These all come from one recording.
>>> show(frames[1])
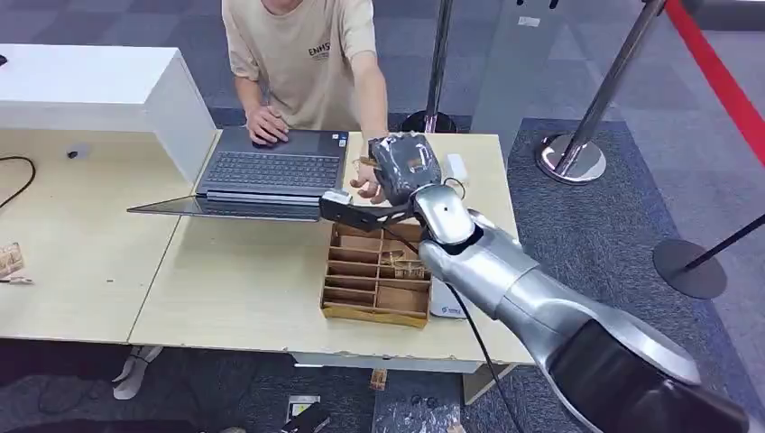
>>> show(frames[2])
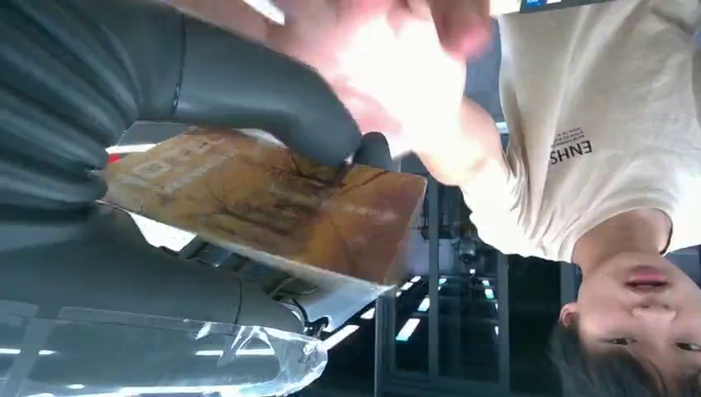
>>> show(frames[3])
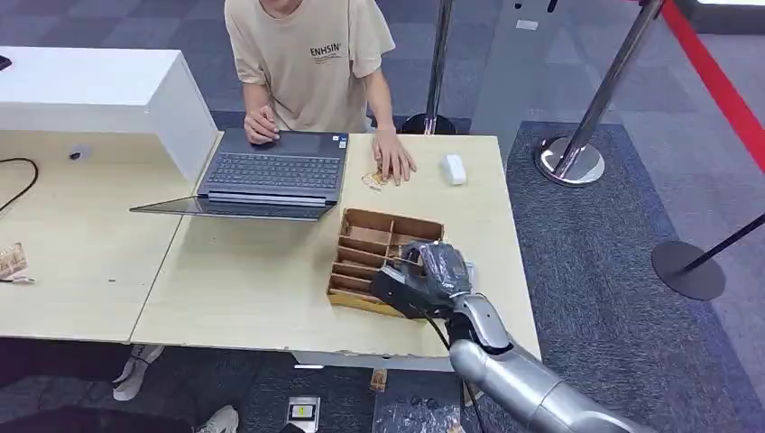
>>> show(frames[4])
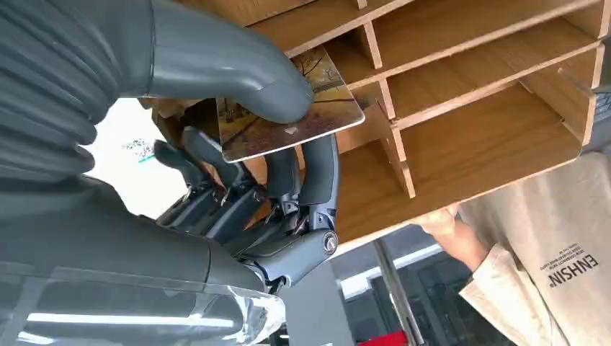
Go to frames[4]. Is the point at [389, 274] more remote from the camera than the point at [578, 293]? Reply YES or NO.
YES

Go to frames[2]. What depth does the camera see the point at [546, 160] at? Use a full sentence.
The point at [546, 160] sits 60.9 cm from the camera.

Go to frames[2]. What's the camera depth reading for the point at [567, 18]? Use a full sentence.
In camera coordinates, the point at [567, 18] has a depth of 58.5 cm.

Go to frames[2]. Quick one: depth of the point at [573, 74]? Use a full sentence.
The point at [573, 74] lies at roughly 59.8 cm from the camera.

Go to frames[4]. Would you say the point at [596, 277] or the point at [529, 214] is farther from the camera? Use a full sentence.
Measured from the camera, the farther of the point at [596, 277] and the point at [529, 214] is the point at [529, 214].

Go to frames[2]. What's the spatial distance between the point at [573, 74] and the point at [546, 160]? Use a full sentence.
The vector from the point at [573, 74] to the point at [546, 160] has a length of 15.2 cm.

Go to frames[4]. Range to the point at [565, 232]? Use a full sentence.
The camera sees the point at [565, 232] at a depth of 62.4 cm.

